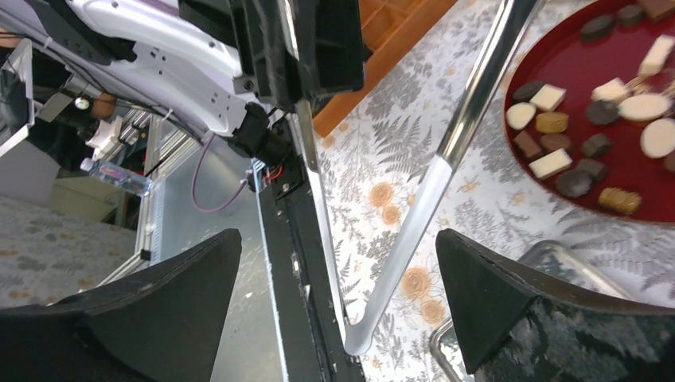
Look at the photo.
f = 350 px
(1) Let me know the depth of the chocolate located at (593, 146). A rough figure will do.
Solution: From the viewpoint of this photo, the chocolate located at (593, 146) is 36 cm away.
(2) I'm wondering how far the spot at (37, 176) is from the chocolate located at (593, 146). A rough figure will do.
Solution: The distance from the chocolate located at (593, 146) to the spot at (37, 176) is 274 cm.
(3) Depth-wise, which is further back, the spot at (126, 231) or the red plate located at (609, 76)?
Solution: In terms of distance to the camera, between the spot at (126, 231) and the red plate located at (609, 76) the larger belongs to the spot at (126, 231).
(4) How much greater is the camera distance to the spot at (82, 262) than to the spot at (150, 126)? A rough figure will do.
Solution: The front-to-back separation from the spot at (150, 126) back to the spot at (82, 262) is 70 cm.
